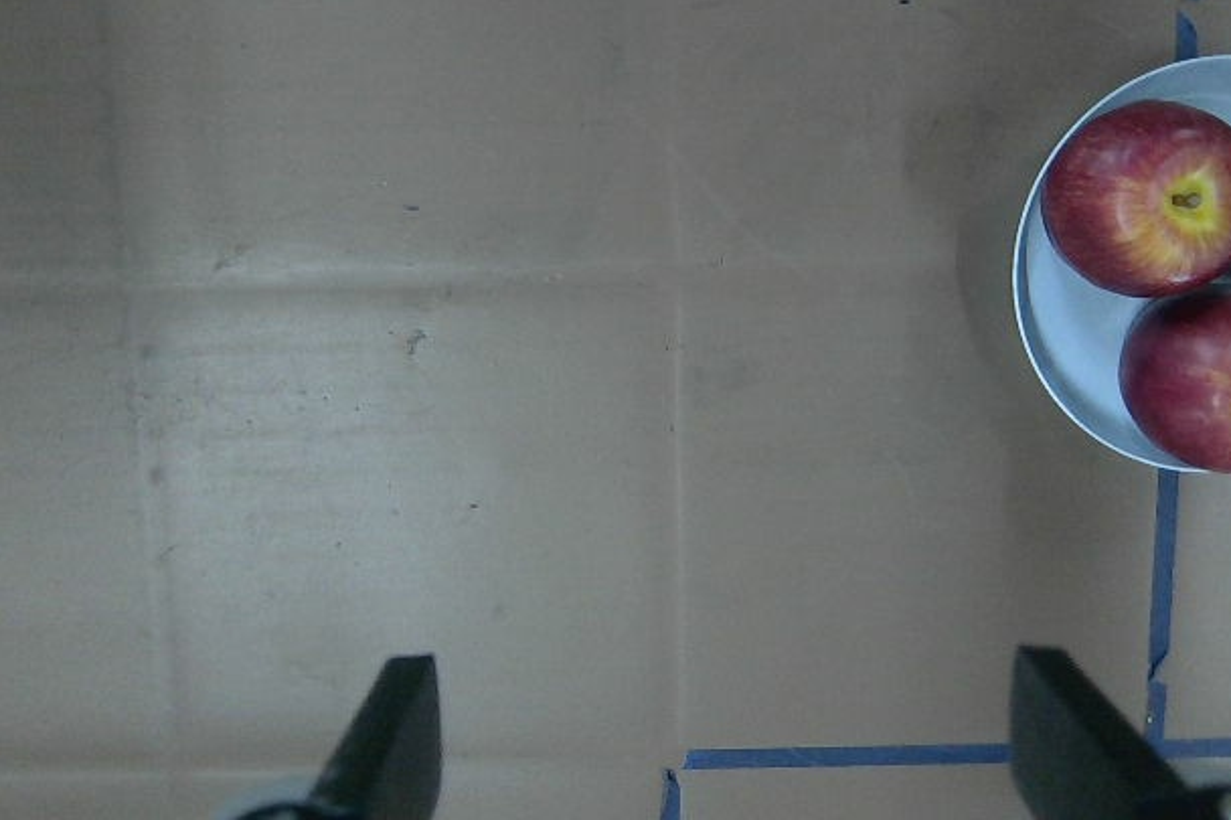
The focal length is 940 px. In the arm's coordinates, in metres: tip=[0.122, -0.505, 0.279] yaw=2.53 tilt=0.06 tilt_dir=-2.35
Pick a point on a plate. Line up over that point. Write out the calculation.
Plate: at (1076, 322)
Where the gripper would land: (676, 432)
Offset right in the picture ≈ 0.181 m
Offset up in the picture ≈ 0.047 m
Picture right, in the arm's axes = (cos(yaw), sin(yaw)) = (cos(2.53), sin(2.53)) = (-0.819, 0.574)
Picture up, in the arm's axes = (-sin(yaw), cos(yaw)) = (-0.574, -0.819)
Move = offset right × picture right + offset up × picture up = 0.181 × (-0.819, 0.574) + 0.047 × (-0.574, -0.819) = (-0.175, 0.065) m
Goal = tip + move = (0.122, -0.505) + (-0.175, 0.065) = (-0.053, -0.440) m
Distance to move = √((-0.175)² + 0.065²) = 0.187 m
Lined up to begin with (within 0.02 m)? 0.187 ≥ 0.02, so no
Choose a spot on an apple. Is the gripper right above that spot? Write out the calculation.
Apple: at (1153, 193)
Where the gripper would land: (676, 432)
Offset right in the picture ≈ 0.182 m
Offset up in the picture ≈ 0.098 m
Picture right, in the arm's axes = (cos(yaw), sin(yaw)) = (cos(2.53), sin(2.53)) = (-0.819, 0.574)
Picture up, in the arm's axes = (-sin(yaw), cos(yaw)) = (-0.574, -0.819)
Move = offset right × picture right + offset up × picture up = 0.182 × (-0.819, 0.574) + 0.098 × (-0.574, -0.819) = (-0.205, 0.024) m
Goal = tip + move = (0.122, -0.505) + (-0.205, 0.024) = (-0.083, -0.481) m
Distance to move = √((-0.205)² + 0.024²) = 0.206 m
Lined up (within 0.02 m)? 0.206 ≥ 0.02, so no
